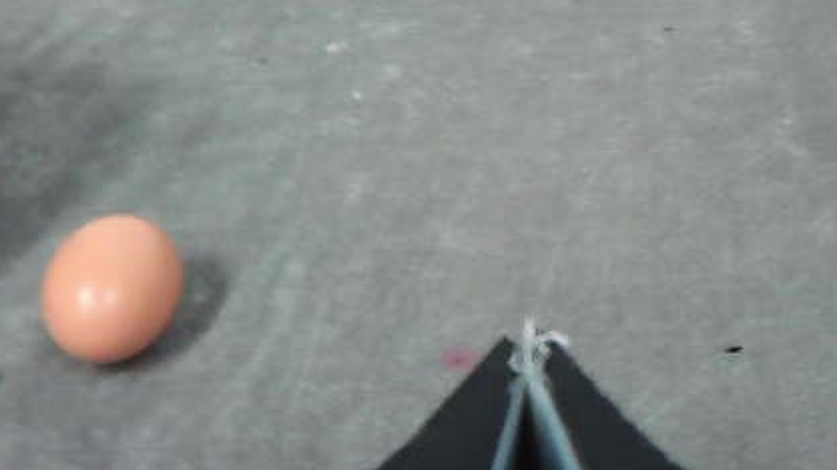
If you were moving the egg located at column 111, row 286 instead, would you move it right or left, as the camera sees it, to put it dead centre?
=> Right
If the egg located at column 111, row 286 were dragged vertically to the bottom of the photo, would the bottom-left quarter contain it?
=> Yes
